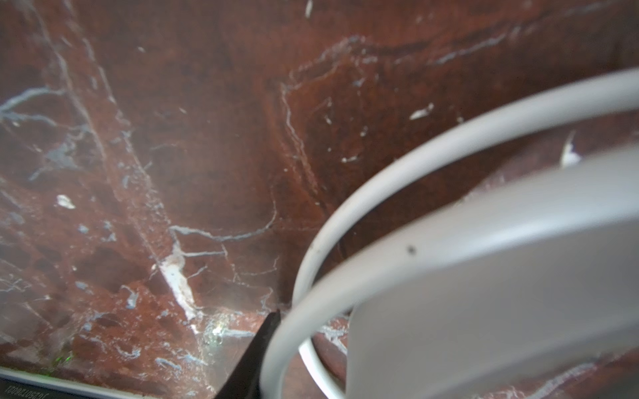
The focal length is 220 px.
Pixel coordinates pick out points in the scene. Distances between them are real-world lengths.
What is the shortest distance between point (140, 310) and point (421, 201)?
0.14 meters

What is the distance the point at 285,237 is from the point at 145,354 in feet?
0.41

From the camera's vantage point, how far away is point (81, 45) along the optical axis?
61 mm

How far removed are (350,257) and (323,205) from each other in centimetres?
2.2

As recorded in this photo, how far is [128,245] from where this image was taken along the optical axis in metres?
0.09

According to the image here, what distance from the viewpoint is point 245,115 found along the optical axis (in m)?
0.06

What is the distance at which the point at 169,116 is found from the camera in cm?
6.6

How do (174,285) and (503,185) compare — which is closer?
(503,185)

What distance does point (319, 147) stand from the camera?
0.07 m

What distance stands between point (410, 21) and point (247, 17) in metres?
0.04

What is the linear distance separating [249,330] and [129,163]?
0.273 feet

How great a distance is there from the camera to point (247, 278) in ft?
0.30

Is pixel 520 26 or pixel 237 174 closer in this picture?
pixel 520 26

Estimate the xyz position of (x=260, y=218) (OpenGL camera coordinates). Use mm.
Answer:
(-20, -7, -78)

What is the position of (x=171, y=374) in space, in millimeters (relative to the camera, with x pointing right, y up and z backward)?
(-91, -102, -138)

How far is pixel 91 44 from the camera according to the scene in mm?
60

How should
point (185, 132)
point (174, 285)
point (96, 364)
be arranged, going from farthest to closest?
1. point (96, 364)
2. point (174, 285)
3. point (185, 132)

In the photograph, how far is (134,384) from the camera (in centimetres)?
15.1

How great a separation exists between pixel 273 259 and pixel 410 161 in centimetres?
5.8

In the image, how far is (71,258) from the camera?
0.333ft

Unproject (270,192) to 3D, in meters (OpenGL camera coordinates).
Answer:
(-0.016, 0.002, -0.073)

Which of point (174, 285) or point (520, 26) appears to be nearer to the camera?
point (520, 26)

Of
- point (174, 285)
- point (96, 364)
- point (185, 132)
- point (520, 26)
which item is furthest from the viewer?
point (96, 364)
